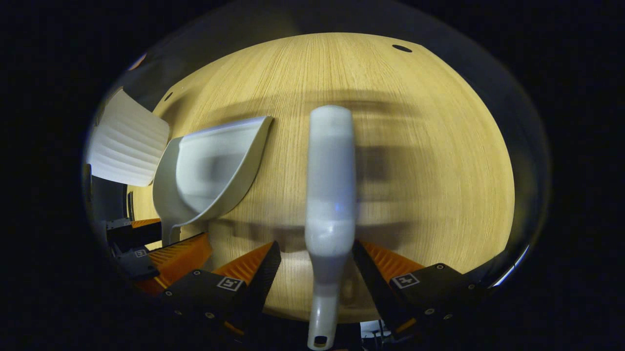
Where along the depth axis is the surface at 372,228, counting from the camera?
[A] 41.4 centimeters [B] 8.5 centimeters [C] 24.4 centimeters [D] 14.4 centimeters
D
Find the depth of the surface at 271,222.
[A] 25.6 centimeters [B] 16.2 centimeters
B
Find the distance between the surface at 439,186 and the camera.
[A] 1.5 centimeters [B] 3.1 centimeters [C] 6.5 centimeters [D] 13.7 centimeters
D
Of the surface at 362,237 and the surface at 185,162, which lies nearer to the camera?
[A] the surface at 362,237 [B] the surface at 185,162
A
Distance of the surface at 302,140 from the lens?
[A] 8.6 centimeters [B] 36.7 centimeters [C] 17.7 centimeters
C
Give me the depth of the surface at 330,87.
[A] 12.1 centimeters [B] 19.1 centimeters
B
